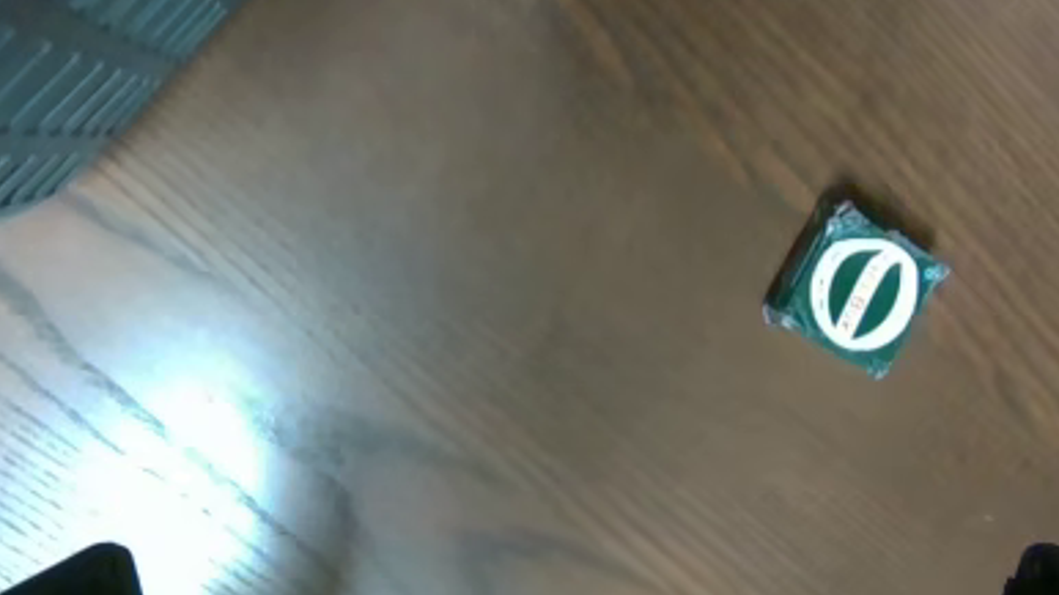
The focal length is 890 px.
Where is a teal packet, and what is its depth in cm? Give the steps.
Position in the image: (854, 283)
Edge pixels: (793, 252), (912, 326)
Span in the image = √((912 − 793)² + (326 − 252)²) = 140 px
Real span ≈ 6.6 cm
Distance from the camera = focal length × real span ÷ span in the image = 890 × 6.6 ÷ 140 = 42.0 cm
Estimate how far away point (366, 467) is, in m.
0.406
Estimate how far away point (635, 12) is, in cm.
41.0
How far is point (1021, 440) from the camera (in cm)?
47.3
